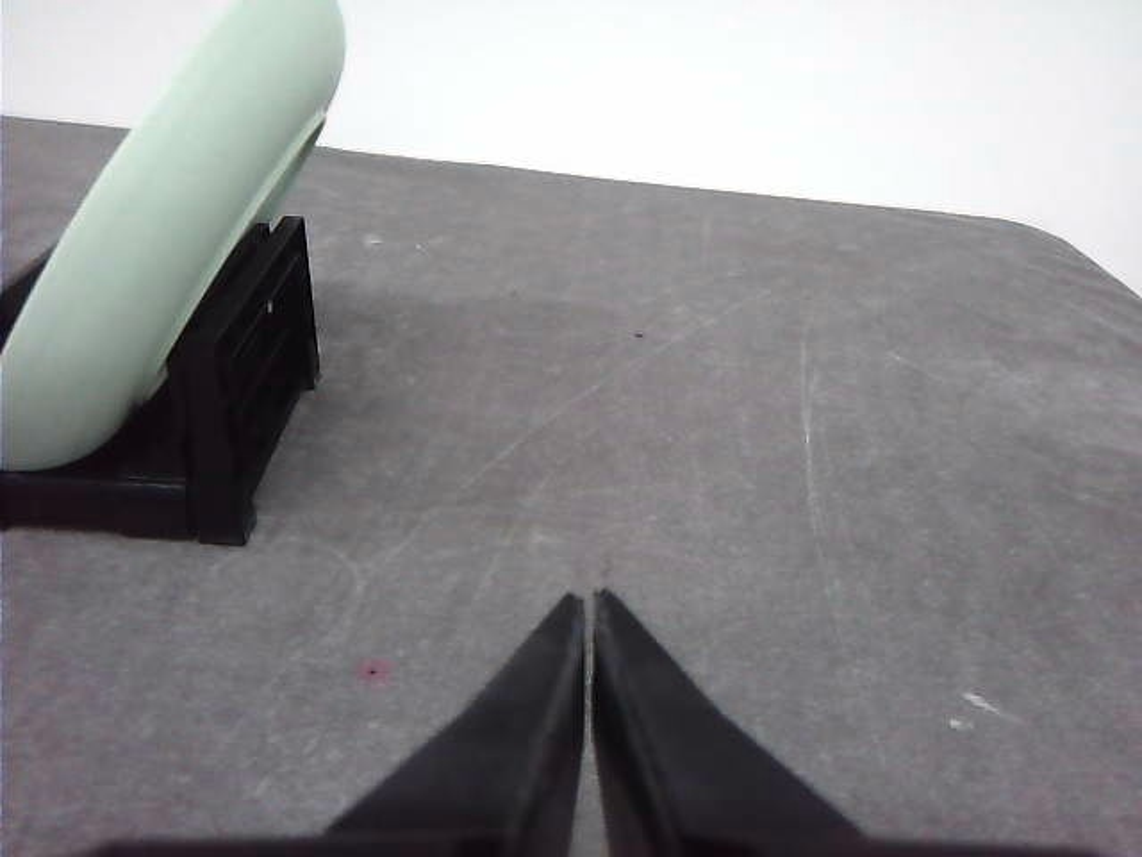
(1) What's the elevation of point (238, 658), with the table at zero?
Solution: 0.0 centimeters
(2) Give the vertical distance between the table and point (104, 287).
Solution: 11.1 centimeters
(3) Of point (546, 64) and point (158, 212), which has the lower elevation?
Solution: point (546, 64)
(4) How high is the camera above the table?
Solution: 20.6 centimeters
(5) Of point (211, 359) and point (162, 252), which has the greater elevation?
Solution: point (162, 252)
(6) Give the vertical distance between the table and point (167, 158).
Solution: 14.0 centimeters
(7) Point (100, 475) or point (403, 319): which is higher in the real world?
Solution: point (100, 475)
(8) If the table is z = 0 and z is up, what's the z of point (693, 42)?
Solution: 11.4 centimeters
